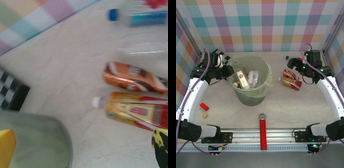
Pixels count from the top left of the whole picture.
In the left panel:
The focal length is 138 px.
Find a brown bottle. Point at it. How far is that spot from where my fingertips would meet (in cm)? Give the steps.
Where the fingertips would meet: pixel (83, 136), depth ≈ 9.3 cm
Brown bottle: pixel (135, 77), depth ≈ 29.3 cm
Forward = object depth - fingertip depth = 29.3 - 9.3 = 20.0 cm
Right of the fingertips ≈ 11.4 cm
Down from the fingertips ≈ -5.0 cm
Total distance = sqrt(forward^2 + right^2 + down^2) = sqrt(20.0^2 + 11.4^2 + (-5.0)^2) = 23.6 cm
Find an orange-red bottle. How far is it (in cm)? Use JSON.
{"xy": [143, 111], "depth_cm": 26.2}
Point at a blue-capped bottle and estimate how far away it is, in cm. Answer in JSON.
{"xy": [138, 17], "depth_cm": 32.8}
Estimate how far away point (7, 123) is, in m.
0.25
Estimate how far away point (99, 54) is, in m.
0.41
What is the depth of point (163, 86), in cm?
28.0
